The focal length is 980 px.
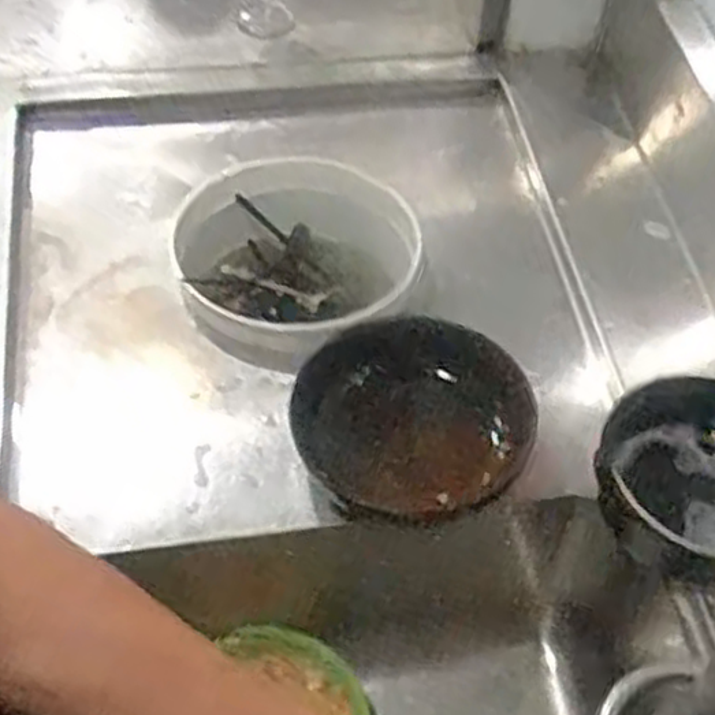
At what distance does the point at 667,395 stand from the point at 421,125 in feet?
1.557

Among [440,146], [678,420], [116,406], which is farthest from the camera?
[440,146]

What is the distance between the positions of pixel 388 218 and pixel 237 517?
354mm

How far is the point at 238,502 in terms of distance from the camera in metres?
0.800

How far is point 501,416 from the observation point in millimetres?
797

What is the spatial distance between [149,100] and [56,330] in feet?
1.043

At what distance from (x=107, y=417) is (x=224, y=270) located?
0.217 metres

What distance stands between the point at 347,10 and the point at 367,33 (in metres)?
0.074

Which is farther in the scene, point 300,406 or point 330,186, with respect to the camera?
point 330,186

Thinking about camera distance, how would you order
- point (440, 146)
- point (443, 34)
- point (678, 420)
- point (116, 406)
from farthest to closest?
1. point (443, 34)
2. point (440, 146)
3. point (116, 406)
4. point (678, 420)

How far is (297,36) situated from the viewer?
1187 millimetres

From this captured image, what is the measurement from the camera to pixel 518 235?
3.593ft

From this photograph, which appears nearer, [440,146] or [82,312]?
[82,312]

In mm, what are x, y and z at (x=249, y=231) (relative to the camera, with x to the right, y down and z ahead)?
(-112, -128, 1057)

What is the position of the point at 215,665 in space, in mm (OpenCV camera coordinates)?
(-73, 156, 485)

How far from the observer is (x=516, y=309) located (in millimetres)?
1092

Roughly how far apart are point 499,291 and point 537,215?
3.58 inches

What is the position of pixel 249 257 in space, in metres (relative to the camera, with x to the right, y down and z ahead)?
(-0.113, -0.102, 1.062)

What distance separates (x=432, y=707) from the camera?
98.3 cm

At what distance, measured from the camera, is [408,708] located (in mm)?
992

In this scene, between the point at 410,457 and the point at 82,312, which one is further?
the point at 82,312

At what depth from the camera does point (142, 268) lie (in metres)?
0.948

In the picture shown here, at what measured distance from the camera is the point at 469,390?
811 millimetres
